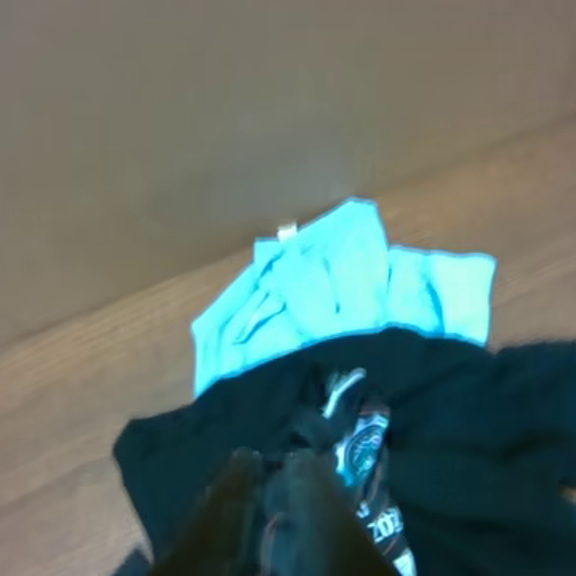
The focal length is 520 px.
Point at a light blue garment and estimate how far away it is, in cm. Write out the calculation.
Location: (328, 285)
Opposite edges: (207, 309), (492, 258)
Apparent size = √((492 - 207)² + (309 - 258)²) = 290 px
True size ≈ 27.7 cm
Depth = focal length × true size / apparent size = 520 × 27.7 / 290 = 49.7 cm
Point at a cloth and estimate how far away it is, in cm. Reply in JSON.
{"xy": [492, 445], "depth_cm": 39.5}
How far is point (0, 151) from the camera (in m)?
0.362
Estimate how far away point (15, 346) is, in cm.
53.1
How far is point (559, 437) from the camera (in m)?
0.383
